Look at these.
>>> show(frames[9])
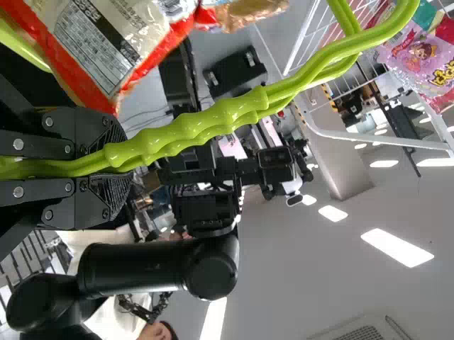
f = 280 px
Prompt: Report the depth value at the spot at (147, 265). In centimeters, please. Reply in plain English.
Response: The photo places the spot at (147, 265) at a depth of 38.5 cm.

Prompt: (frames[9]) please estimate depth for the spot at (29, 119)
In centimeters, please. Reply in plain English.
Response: Measured from the camera, the spot at (29, 119) is 12.0 cm away.

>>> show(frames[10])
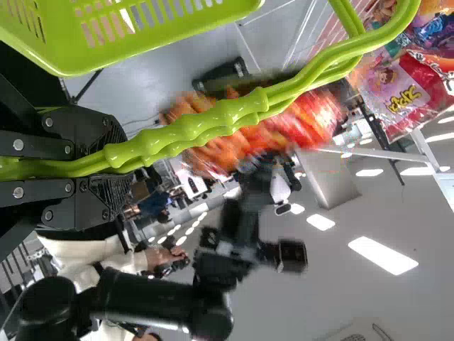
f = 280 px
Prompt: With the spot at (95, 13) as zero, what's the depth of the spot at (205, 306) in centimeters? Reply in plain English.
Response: Measured from the camera, the spot at (205, 306) sits behind the spot at (95, 13) by 10.6 cm.

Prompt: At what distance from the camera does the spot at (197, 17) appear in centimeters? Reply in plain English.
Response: The spot at (197, 17) lies at roughly 30.7 cm from the camera.

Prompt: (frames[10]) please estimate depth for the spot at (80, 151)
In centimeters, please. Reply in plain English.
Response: Relative to the camera, the spot at (80, 151) sits at a depth of 15.8 cm.

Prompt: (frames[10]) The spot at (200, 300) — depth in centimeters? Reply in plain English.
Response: The photo places the spot at (200, 300) at a depth of 40.7 cm.

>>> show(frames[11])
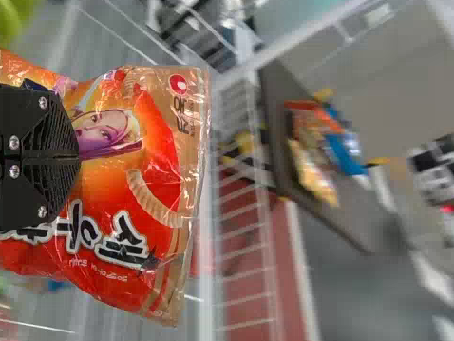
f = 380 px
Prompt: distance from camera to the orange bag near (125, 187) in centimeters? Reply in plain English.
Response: The range from the camera to the orange bag near (125, 187) is 18.8 cm.

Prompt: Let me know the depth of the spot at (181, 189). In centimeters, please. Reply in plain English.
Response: The spot at (181, 189) has a depth from the camera of 19.9 cm.

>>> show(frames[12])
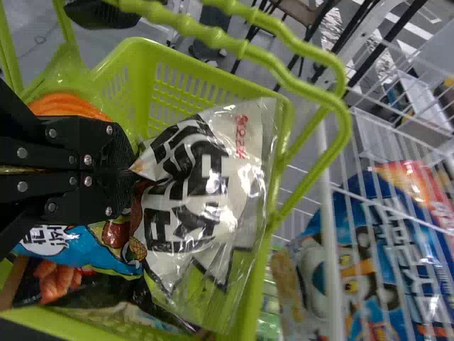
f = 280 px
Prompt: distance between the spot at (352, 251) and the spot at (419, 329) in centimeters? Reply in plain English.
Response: A string stretched from the spot at (352, 251) to the spot at (419, 329) would measure 11.8 cm.

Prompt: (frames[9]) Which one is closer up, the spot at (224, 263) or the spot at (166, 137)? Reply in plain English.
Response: Comparing the spot at (224, 263) and the spot at (166, 137), the smaller distance from the camera belongs to the spot at (166, 137).

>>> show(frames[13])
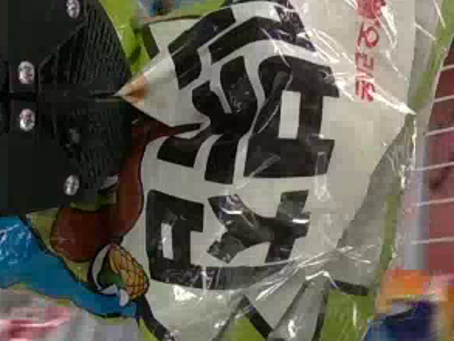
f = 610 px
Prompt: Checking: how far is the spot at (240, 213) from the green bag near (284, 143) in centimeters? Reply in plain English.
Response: Going straight from the spot at (240, 213) to the green bag near (284, 143) covers 2.2 cm.

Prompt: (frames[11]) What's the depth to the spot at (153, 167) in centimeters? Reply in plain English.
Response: The z-distance from the camera to the spot at (153, 167) is 19.4 cm.

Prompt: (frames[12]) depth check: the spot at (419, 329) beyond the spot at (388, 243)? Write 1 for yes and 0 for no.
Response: 0

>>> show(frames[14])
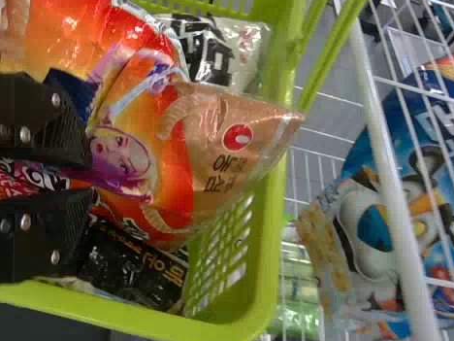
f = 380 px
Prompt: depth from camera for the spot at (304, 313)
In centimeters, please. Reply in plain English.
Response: Looking through the camera, the spot at (304, 313) is about 70.1 cm away.

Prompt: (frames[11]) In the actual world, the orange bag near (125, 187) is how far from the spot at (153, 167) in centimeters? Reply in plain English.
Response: A string stretched from the orange bag near (125, 187) to the spot at (153, 167) would measure 1.7 cm.

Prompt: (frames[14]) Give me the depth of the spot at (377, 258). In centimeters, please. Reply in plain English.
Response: The spot at (377, 258) sits 40.6 cm from the camera.

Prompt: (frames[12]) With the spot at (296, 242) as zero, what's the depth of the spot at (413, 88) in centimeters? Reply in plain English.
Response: Relative to the camera, the spot at (413, 88) is deeper than the spot at (296, 242) by 137.4 cm.

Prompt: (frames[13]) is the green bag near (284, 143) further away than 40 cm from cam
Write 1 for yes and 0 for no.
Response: 0

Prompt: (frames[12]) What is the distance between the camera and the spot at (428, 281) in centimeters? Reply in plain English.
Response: The depth at the spot at (428, 281) is 33.9 cm.

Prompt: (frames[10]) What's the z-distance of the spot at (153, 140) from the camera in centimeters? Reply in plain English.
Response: Along the camera's viewing axis, the spot at (153, 140) is 15.0 cm out.

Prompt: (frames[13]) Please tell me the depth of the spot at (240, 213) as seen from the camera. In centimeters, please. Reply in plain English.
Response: The range from the camera to the spot at (240, 213) is 16.8 cm.

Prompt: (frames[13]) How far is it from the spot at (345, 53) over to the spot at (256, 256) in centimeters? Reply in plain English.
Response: The distance separating the spot at (345, 53) and the spot at (256, 256) is roughly 6.3 cm.

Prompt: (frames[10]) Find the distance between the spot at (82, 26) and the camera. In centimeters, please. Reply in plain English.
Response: Looking through the camera, the spot at (82, 26) is about 29.2 cm away.

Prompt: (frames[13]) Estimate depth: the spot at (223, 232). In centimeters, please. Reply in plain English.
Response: From where the picture was taken, the spot at (223, 232) is about 16.9 cm away.

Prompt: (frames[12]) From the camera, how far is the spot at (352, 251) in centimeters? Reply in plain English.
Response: Along the camera's viewing axis, the spot at (352, 251) is 41.3 cm out.

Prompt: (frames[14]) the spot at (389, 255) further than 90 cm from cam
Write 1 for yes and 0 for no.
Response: 0

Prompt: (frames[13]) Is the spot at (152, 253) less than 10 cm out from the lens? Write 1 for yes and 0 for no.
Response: 0

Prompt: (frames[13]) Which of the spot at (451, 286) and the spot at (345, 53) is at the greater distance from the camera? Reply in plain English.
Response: Measured from the camera, the farther of the spot at (451, 286) and the spot at (345, 53) is the spot at (451, 286).

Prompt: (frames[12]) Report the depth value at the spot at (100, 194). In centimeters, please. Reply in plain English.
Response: The depth of the spot at (100, 194) is 14.0 cm.

